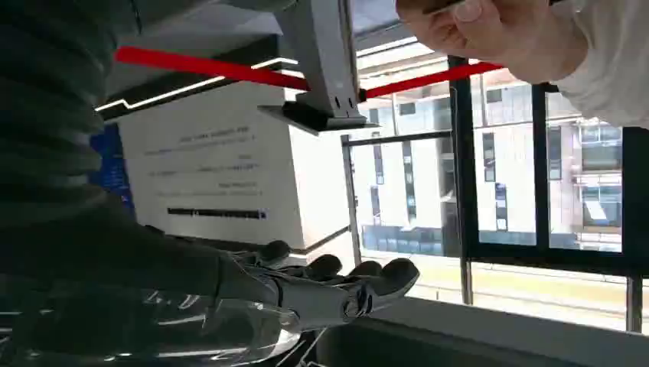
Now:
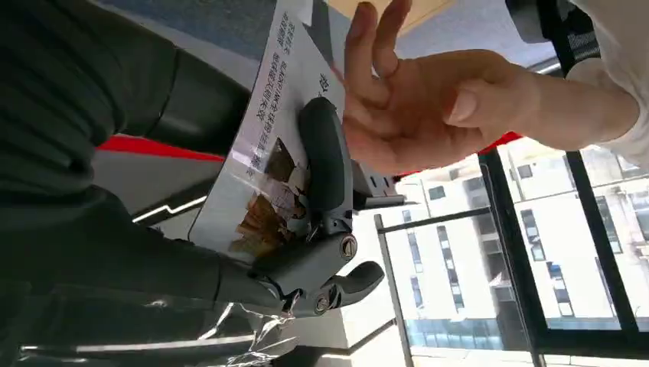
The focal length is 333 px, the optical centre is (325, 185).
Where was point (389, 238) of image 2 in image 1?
[353, 151]
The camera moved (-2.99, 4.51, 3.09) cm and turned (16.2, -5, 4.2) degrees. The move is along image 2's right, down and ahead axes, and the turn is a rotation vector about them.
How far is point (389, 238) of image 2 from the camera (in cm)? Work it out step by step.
In image 1: (353, 151)
Lens distortion: small
With the camera's turn undone = (353, 151) rotated by (-16.2, 5, -4.2) degrees = (384, 243)
Shift in x = 384 - 389 = -5 px, too small to triangulate
Depth ≈ 371.2 cm
